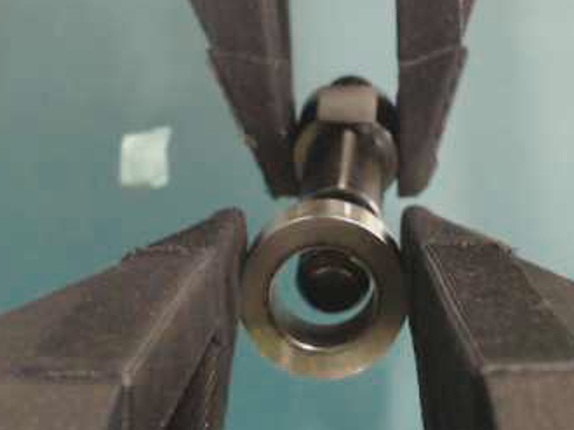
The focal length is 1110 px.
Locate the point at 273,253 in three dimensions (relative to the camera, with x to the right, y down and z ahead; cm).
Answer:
(-0.2, 0.5, 15.8)

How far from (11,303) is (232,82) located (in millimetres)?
118

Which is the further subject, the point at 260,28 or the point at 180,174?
the point at 180,174

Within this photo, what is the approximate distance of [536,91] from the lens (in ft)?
0.94

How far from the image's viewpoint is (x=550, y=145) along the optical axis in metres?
0.28

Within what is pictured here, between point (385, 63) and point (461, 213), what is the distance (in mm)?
47

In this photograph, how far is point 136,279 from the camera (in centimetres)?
11.6

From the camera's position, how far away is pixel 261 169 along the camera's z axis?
16.5 centimetres

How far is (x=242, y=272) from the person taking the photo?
15.8 cm

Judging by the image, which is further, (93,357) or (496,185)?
(496,185)

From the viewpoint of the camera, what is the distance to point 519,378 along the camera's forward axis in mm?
81

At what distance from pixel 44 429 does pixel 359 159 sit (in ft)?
0.27

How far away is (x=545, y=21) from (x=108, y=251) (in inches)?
5.24

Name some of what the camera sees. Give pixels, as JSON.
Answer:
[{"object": "washer", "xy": [324, 314]}]

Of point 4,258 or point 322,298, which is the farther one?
point 4,258

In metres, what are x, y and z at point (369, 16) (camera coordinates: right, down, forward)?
(0.022, -0.053, 0.296)

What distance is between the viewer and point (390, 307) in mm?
158

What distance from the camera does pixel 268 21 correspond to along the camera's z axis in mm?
152
